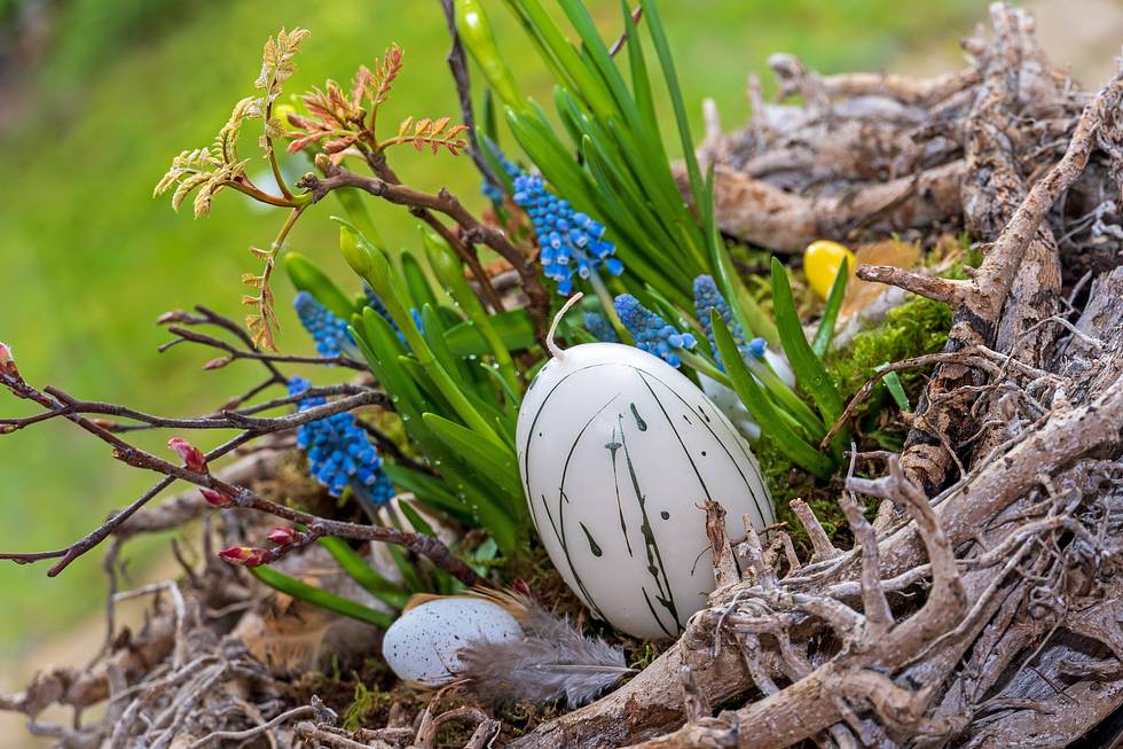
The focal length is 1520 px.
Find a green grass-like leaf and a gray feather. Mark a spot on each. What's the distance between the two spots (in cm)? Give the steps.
Green grass-like leaf: at (805, 353), depth ~ 47.0 cm
Gray feather: at (542, 662), depth ~ 45.4 cm
Difference across the image ~ 12.3 cm
Depth difference = 47.0 - 45.4 = 1.6 cm
Straight-line distance = sqrt(difference across the image**2 + depth difference**2) = sqrt(12.3**2 + 1.6**2) = 12.4 cm
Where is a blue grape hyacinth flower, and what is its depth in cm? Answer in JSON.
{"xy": [340, 452], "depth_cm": 49.9}
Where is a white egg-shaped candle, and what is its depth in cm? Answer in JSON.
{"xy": [631, 483], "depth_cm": 43.2}
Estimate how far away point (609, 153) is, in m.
0.500
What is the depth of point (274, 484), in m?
0.605
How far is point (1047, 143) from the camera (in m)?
0.523
